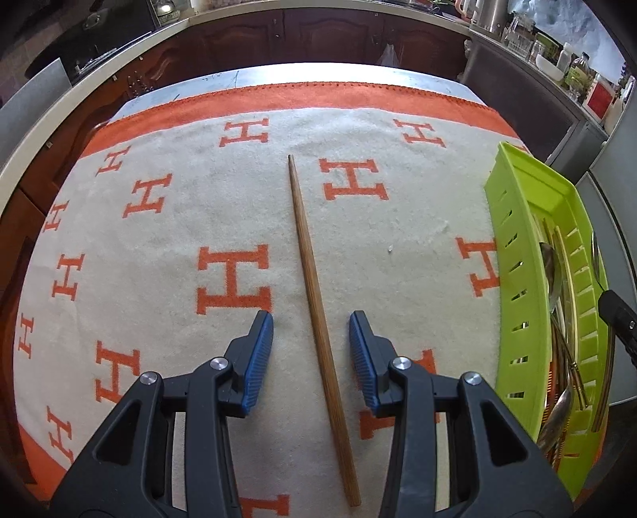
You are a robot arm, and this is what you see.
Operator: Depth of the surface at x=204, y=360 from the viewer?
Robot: 0.117 m.
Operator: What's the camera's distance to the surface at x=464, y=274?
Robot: 0.141 m.
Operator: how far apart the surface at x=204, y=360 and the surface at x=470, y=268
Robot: 0.176 m.
